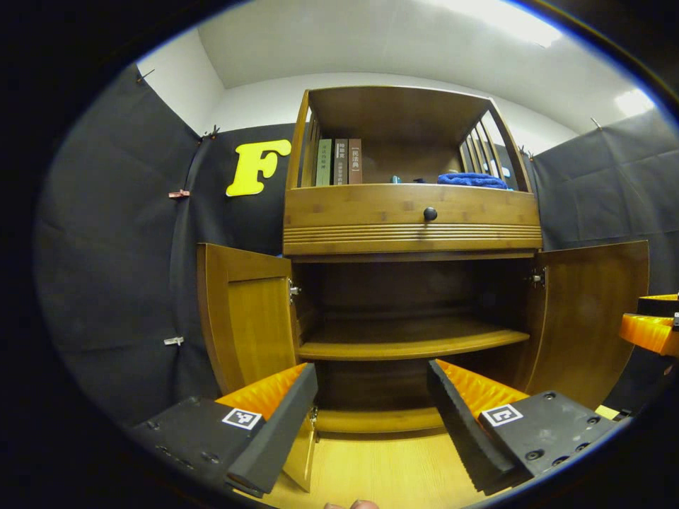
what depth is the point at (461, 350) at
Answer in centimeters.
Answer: 14.6 centimeters
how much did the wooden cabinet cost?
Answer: i can't tell its price from a photo.
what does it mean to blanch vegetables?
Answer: boil briefly, then chill in ice water
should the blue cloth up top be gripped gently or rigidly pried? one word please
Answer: gently
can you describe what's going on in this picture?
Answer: a gripper with two black and orange jaws is facing a wooden cabinet with its lower doors open and its lower shelves looking empty. the open top section holds a few books and a blue cloth, and dark fabric hangs on the walls around it. a big yellow letter f is stuck up to the left.
